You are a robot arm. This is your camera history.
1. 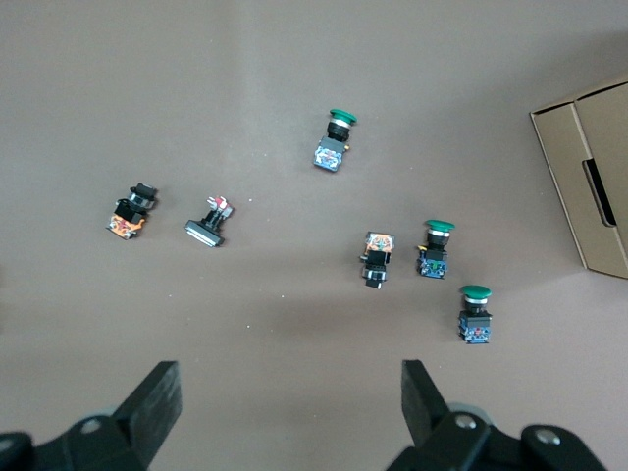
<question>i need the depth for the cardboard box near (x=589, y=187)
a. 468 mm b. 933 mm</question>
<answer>a</answer>
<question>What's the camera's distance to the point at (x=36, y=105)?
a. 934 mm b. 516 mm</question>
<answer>b</answer>
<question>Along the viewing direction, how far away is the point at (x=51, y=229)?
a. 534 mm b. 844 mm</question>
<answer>a</answer>
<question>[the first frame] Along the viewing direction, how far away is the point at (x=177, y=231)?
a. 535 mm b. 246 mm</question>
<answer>a</answer>
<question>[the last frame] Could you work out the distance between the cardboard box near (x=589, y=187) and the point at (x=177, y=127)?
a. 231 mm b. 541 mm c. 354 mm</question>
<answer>b</answer>
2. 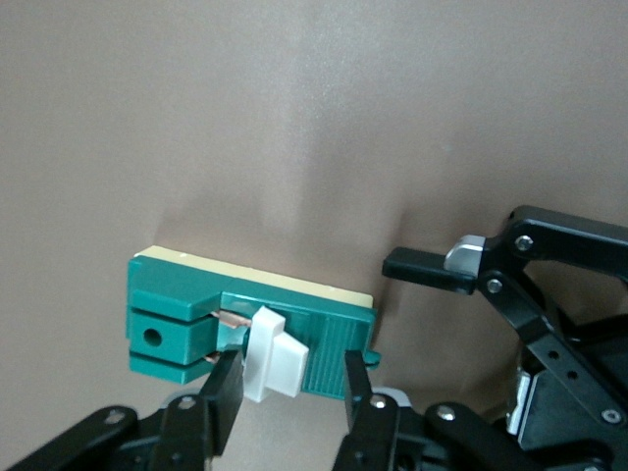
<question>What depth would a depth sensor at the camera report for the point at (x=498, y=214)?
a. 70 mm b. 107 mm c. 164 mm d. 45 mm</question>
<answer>c</answer>
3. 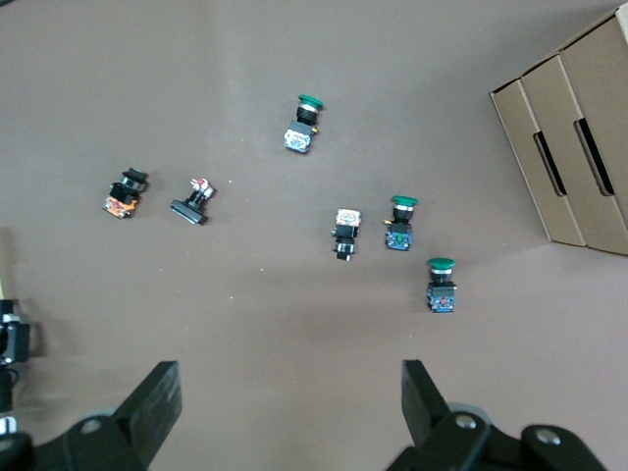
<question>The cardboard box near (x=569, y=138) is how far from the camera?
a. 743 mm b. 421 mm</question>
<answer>b</answer>
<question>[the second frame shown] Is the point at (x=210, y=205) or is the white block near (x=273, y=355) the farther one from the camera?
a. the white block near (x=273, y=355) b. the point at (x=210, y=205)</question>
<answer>b</answer>
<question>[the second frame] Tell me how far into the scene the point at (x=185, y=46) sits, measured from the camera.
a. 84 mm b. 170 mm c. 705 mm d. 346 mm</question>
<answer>b</answer>
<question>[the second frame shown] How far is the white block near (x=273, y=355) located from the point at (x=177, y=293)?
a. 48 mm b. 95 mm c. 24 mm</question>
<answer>a</answer>
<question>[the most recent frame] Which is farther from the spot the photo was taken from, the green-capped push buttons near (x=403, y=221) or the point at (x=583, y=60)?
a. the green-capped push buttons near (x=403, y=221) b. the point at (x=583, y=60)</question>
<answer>a</answer>
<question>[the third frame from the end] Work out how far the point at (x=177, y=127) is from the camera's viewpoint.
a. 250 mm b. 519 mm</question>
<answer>b</answer>
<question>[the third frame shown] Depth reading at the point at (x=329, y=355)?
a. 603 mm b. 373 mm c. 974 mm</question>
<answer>a</answer>
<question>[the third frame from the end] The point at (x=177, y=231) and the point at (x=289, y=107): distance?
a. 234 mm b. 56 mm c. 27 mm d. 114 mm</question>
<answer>a</answer>
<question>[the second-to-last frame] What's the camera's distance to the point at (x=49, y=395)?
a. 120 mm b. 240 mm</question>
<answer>b</answer>
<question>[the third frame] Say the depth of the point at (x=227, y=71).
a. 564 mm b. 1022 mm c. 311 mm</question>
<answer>a</answer>
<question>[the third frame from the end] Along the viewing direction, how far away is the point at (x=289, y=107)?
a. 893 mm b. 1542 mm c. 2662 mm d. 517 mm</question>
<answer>d</answer>
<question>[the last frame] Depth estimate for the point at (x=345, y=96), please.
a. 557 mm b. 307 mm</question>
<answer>a</answer>
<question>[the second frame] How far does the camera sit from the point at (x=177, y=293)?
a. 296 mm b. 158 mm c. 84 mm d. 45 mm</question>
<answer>b</answer>
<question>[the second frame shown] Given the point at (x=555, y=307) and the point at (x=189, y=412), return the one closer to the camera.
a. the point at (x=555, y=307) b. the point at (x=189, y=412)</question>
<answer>b</answer>
